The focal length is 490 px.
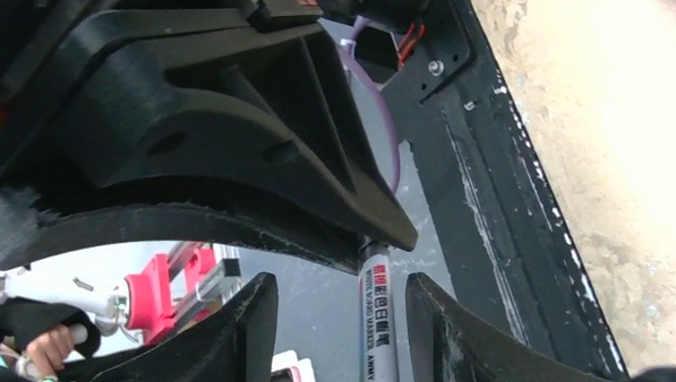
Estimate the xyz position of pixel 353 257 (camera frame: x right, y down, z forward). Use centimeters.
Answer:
(0.5, 2.2, 16.4)

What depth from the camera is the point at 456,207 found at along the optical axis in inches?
16.55

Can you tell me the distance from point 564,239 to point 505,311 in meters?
0.073

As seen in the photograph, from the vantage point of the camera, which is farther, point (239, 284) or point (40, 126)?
point (239, 284)

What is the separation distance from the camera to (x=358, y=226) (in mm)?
148

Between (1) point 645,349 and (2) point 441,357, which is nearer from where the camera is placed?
(2) point 441,357

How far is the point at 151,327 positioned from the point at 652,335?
88.7cm

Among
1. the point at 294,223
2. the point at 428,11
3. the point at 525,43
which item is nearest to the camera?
the point at 294,223

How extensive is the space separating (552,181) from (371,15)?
212 millimetres

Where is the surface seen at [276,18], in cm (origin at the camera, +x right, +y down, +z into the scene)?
(-1.4, -3.9, 11.6)

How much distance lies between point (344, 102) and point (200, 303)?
773mm

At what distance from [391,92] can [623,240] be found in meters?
0.263

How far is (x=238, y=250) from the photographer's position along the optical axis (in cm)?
77.4

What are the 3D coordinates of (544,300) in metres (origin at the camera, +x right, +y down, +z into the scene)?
(0.150, 0.079, 0.349)

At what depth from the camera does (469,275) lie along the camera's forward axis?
402 millimetres

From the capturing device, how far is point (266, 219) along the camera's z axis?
13.8 cm

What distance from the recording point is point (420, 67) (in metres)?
0.462

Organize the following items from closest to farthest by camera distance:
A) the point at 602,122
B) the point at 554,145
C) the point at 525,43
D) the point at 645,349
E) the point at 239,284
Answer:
the point at 645,349 → the point at 602,122 → the point at 554,145 → the point at 525,43 → the point at 239,284

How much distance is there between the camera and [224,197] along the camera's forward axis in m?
0.128

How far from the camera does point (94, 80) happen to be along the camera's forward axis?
76 mm

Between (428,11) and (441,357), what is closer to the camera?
(441,357)

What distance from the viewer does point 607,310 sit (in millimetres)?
315

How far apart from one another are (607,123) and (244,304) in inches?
11.96
